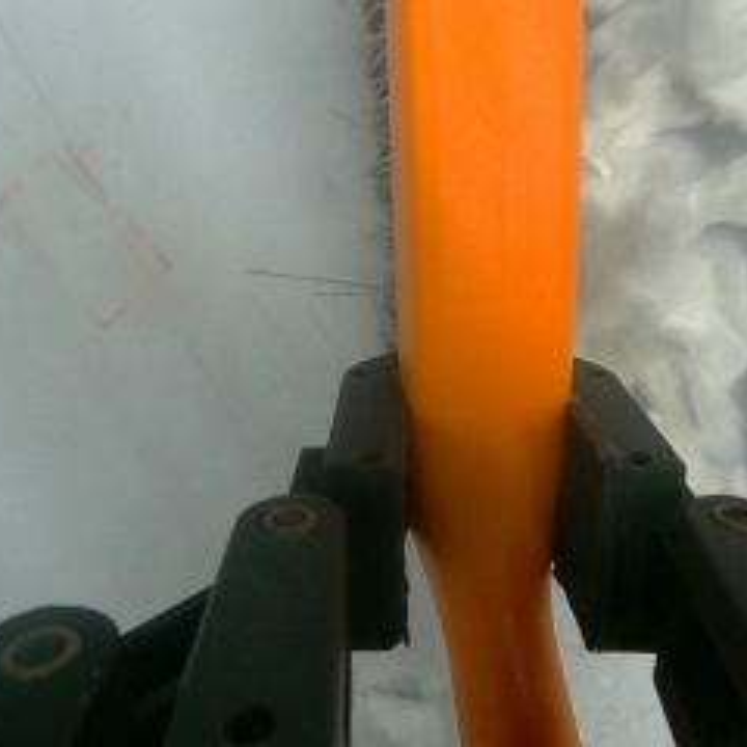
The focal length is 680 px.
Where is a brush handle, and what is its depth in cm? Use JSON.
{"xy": [483, 54], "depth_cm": 7.7}
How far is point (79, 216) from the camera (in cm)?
17.4
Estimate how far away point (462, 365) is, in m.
0.085
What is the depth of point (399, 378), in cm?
10.0
